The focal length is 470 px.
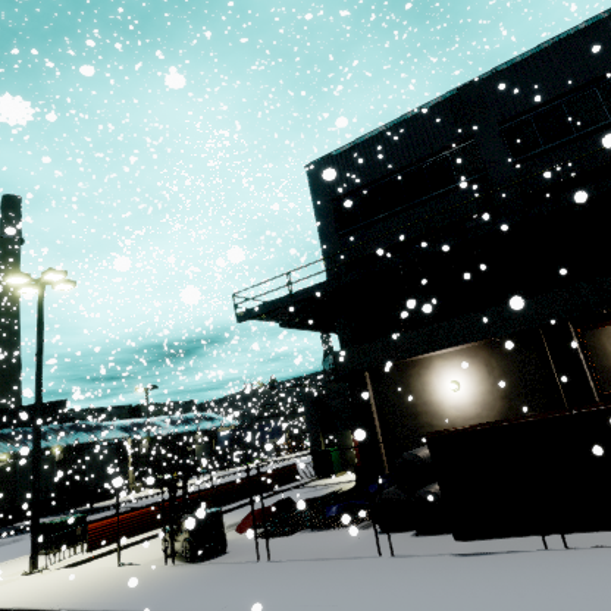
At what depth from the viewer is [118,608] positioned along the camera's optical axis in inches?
403

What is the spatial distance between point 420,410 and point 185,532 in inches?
368

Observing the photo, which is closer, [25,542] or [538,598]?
[538,598]

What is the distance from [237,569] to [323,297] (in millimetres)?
10697

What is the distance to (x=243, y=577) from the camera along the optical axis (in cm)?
1067

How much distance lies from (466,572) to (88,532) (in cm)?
1503

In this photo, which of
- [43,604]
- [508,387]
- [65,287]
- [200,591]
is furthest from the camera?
[65,287]

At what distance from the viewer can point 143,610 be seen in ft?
32.1

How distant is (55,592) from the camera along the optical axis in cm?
1302

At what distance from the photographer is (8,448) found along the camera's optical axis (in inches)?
1706

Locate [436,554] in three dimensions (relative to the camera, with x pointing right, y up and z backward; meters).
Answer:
(2.69, -4.92, -10.03)

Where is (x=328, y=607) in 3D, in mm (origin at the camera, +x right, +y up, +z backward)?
(385, -4573, -7840)

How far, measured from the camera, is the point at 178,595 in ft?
34.1

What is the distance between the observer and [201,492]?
22999mm

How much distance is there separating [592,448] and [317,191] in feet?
55.3

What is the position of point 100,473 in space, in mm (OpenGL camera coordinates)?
(-15579, -12493, -38475)

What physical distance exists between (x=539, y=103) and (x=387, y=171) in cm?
662

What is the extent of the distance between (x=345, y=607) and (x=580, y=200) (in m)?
7.02

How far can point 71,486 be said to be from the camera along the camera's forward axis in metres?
38.5

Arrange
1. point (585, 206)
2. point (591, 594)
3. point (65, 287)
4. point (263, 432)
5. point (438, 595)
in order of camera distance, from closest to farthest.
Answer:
point (591, 594)
point (438, 595)
point (585, 206)
point (65, 287)
point (263, 432)

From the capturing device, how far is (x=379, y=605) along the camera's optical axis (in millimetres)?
7558

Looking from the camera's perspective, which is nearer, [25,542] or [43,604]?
[43,604]

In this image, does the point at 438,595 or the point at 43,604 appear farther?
the point at 43,604
